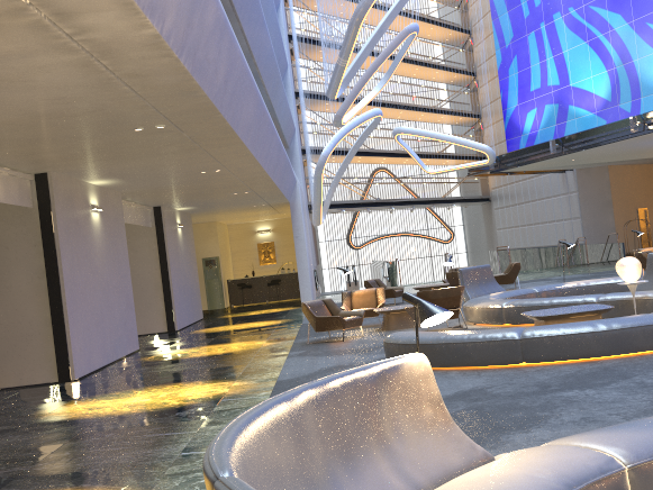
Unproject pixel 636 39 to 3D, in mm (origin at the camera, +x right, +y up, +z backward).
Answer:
(10211, 6750, -32757)

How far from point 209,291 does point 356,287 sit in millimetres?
5912

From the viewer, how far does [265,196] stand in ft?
93.2

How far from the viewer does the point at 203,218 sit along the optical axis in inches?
1437

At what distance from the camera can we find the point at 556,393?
30.4 feet

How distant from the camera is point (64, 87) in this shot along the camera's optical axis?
9.65 m

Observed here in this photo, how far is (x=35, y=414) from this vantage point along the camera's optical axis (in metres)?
12.5

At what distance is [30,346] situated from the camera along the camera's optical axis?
641 inches

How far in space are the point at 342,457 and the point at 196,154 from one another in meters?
12.6

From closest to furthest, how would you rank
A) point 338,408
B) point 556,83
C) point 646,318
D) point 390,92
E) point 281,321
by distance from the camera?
point 338,408, point 646,318, point 281,321, point 556,83, point 390,92

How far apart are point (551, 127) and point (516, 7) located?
17.6 feet

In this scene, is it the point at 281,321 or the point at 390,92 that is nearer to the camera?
the point at 281,321

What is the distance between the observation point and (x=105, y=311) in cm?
1890

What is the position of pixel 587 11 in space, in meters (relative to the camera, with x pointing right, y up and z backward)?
(9.25, 8.27, -35.32)

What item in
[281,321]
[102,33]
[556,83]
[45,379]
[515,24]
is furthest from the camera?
[515,24]

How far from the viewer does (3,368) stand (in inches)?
641

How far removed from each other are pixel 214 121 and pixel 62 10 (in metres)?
6.08

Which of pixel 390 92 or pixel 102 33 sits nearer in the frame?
pixel 102 33

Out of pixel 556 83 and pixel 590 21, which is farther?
pixel 556 83

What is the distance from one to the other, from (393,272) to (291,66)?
37.1ft

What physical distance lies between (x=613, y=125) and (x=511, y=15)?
10463mm

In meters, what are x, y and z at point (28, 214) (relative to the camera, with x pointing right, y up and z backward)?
(-4.86, 0.50, -16.30)

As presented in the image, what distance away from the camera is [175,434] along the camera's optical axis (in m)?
9.63
